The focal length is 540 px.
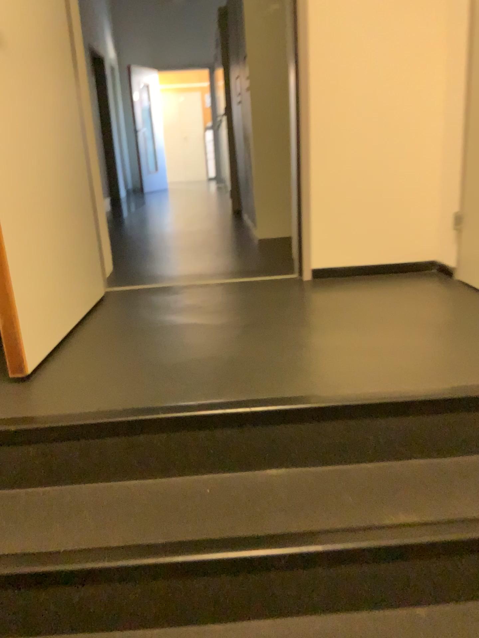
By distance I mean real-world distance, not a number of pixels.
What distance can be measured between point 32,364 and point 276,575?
2.89ft

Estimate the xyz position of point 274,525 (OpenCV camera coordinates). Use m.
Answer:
(0.07, 0.45, 1.11)

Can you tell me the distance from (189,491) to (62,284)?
0.87 metres

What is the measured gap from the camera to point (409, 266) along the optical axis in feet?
8.14

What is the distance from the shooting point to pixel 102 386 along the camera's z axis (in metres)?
1.42

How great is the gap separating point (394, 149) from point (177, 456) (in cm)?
166

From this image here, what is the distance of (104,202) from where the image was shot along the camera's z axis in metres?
2.79

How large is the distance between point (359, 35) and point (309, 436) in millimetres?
1689

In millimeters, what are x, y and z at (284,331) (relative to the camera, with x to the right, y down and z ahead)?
(150, 64, 1748)

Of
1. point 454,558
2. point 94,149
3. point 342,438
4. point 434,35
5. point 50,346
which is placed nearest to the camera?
point 454,558

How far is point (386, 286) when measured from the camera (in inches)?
87.6

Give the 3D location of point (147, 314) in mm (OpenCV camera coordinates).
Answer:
(-346, 8, 2029)

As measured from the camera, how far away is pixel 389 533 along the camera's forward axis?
3.50 ft

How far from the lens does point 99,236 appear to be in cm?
236

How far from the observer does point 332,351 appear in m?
1.56

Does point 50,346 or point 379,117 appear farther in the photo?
point 379,117

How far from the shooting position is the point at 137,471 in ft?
4.21

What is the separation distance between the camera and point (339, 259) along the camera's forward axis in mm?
2416

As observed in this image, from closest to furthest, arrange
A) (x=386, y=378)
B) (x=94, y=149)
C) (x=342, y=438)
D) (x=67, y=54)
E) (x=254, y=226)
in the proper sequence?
(x=342, y=438), (x=386, y=378), (x=67, y=54), (x=94, y=149), (x=254, y=226)

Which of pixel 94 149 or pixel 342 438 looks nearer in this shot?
pixel 342 438

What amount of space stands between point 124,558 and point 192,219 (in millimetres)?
3795

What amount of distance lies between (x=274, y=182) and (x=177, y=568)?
3.07 meters

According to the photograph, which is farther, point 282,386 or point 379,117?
point 379,117
